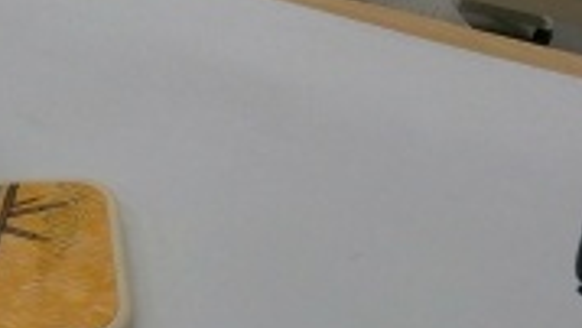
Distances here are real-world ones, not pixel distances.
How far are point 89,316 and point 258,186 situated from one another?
4.07 inches

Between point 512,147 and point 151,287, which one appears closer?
point 151,287

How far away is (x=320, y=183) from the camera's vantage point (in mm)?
296

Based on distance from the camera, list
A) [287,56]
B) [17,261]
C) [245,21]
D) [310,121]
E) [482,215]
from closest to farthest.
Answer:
1. [17,261]
2. [482,215]
3. [310,121]
4. [287,56]
5. [245,21]

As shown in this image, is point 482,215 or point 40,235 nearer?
point 40,235

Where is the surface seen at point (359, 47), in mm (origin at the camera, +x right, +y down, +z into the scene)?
(39, -69, 422)

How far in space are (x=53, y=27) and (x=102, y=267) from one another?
0.720 feet

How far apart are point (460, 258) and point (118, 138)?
145 millimetres

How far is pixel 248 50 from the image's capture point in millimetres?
395

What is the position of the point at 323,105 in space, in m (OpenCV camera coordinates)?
(0.015, -0.029, 0.353)

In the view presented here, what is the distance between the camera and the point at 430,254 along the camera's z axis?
0.882 ft

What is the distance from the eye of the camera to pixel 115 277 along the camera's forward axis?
0.703ft

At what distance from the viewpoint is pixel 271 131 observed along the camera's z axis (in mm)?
326

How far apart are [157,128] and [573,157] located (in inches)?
7.49

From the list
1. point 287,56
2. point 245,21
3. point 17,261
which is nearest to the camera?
point 17,261

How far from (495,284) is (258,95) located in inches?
5.75

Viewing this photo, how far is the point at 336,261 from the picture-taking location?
257mm

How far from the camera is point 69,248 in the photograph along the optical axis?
0.723 feet

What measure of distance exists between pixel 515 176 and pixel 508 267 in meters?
0.065

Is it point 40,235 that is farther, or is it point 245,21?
point 245,21

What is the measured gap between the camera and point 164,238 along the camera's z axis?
0.823ft

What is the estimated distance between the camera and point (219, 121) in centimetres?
32.6

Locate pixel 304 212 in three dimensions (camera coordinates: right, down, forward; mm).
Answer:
(4, 18, 278)
